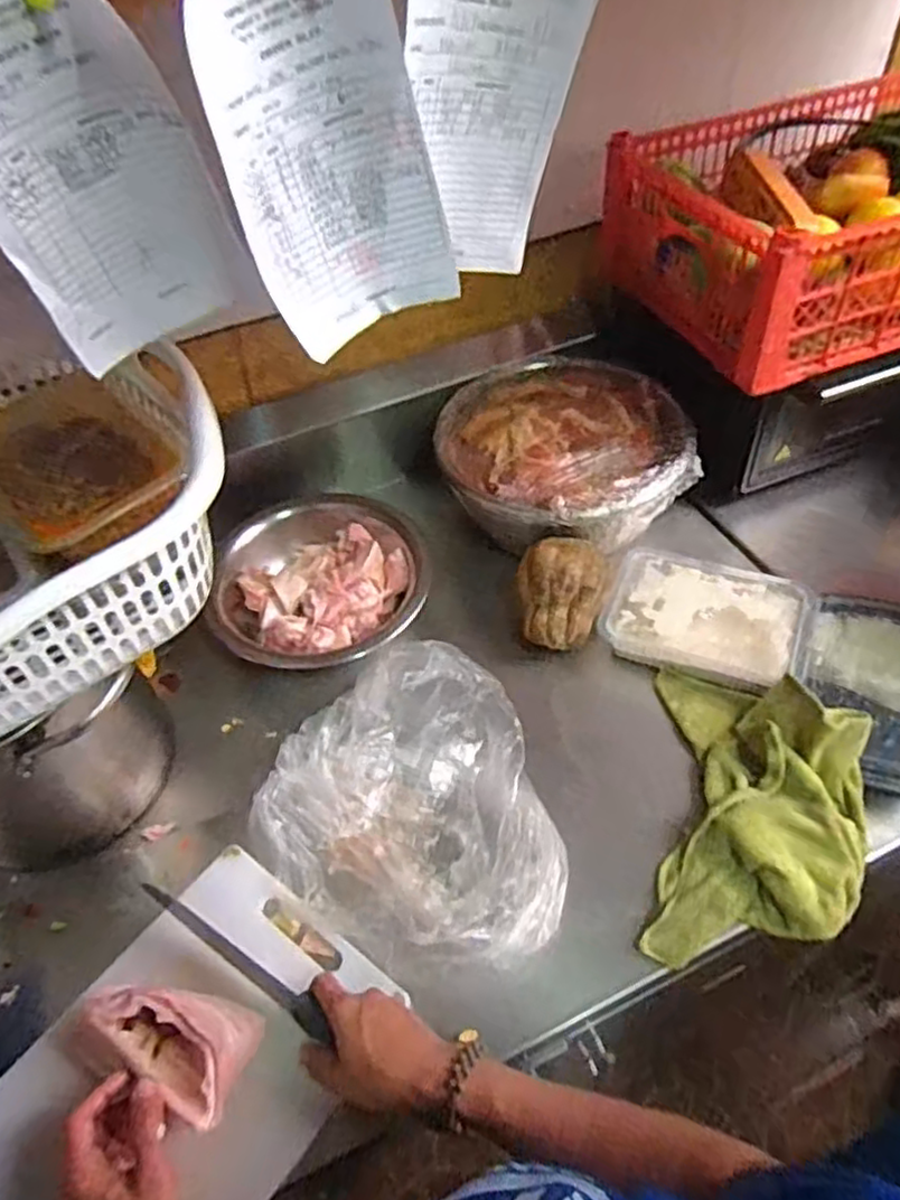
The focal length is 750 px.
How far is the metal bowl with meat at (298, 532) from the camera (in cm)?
83.6
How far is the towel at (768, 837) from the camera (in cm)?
64.9
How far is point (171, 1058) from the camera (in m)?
0.516
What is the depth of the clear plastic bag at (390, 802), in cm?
67.0
